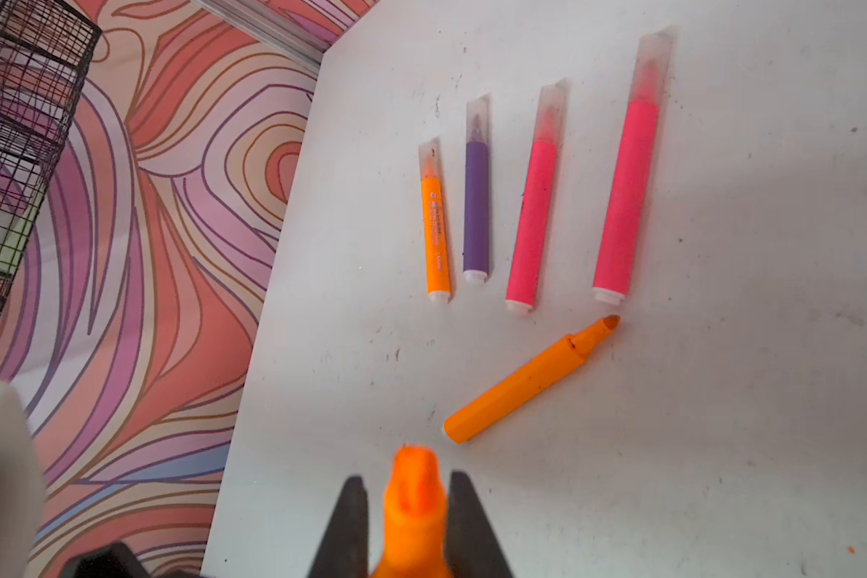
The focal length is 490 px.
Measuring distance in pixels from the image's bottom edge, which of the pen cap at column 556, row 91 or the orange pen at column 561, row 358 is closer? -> the orange pen
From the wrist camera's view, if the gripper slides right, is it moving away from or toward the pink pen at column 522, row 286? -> toward
